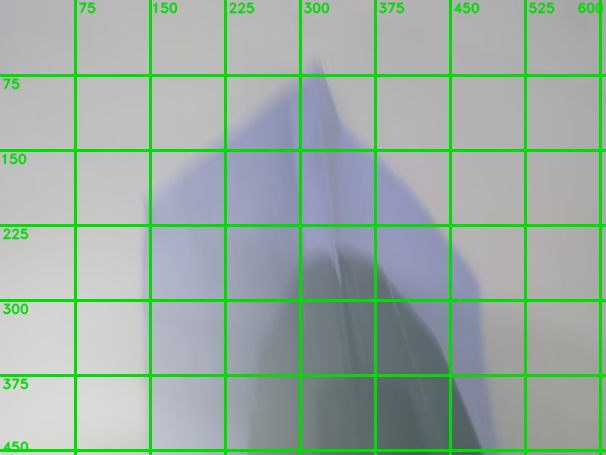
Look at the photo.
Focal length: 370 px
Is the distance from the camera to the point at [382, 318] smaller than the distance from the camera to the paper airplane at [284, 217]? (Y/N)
Y

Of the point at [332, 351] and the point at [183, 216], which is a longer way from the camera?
The point at [183, 216]

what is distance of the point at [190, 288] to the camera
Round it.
10 centimetres

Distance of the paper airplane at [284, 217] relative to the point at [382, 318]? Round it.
5 centimetres

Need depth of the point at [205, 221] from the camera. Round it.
10 centimetres

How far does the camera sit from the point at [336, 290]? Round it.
7 centimetres

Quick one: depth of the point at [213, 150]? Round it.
12 centimetres

